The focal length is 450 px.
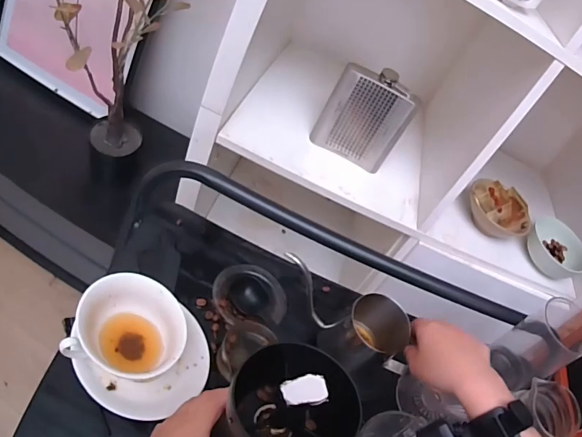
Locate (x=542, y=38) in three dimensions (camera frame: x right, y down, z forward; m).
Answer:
(0.285, -0.207, 0.425)

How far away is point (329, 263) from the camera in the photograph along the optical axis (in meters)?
1.055

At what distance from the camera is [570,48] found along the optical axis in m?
0.421

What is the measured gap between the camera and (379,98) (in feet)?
2.084

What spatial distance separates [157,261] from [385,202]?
0.370 meters

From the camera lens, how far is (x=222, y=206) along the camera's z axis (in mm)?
1028

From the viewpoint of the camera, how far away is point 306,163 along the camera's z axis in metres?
0.697

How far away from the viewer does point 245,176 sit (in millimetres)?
1149

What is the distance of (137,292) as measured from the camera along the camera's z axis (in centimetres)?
41.2

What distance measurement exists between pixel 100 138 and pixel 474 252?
0.789 meters

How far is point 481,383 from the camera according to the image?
0.325 m

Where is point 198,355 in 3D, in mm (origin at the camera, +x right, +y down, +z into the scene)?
(-102, 143, 450)

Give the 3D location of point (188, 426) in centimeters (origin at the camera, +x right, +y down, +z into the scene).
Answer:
(-9.6, 17.7, 34.9)

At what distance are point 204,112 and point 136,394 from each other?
1.306 feet

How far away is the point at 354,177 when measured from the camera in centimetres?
71.1
